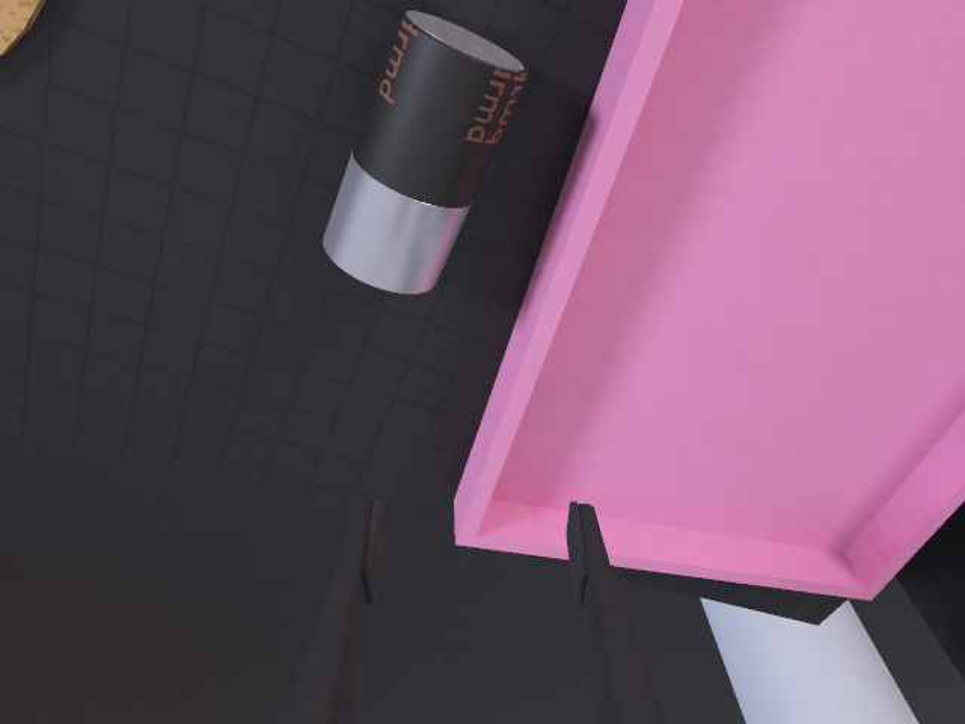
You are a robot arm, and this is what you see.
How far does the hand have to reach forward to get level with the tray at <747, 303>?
approximately 98mm
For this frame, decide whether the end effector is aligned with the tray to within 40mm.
no
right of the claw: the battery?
no
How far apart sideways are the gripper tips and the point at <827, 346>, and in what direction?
right by 118mm
